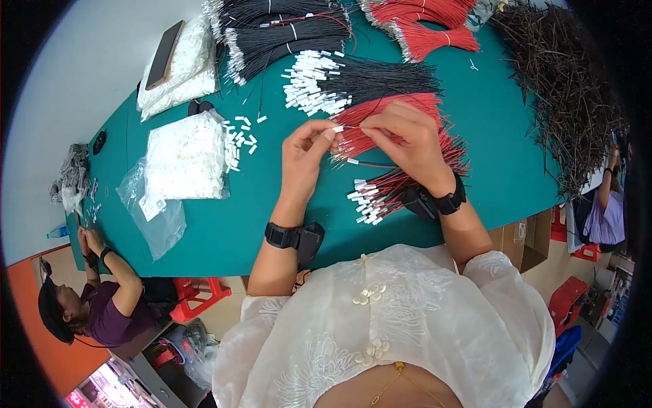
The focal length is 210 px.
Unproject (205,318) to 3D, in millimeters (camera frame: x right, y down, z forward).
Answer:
(-965, 914, 1366)

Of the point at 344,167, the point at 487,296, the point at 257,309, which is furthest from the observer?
the point at 344,167

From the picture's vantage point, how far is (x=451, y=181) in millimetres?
244

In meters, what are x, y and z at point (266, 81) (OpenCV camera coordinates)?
(-0.107, -0.245, 0.344)

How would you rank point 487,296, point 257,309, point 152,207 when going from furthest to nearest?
point 152,207, point 257,309, point 487,296

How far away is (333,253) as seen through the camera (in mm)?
375

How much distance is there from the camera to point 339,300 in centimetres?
24.7

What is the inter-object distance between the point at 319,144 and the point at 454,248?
0.28m

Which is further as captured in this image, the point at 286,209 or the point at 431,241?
the point at 431,241

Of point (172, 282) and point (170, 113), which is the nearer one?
point (170, 113)

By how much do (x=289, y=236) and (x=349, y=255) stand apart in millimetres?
121

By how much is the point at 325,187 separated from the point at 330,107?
0.471 feet

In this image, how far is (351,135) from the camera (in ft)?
1.10

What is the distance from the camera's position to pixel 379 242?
0.37m

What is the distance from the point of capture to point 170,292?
0.74m

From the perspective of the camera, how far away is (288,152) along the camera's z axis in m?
0.28

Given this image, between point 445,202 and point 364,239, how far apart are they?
160 mm

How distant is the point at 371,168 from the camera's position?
34.6 cm

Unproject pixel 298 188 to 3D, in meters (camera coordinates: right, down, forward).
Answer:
(-0.032, -0.026, 0.286)

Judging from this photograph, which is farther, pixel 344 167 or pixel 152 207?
pixel 152 207

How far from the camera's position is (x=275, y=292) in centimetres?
33.1

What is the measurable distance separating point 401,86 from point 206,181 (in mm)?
403

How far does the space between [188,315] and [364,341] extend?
1.12m
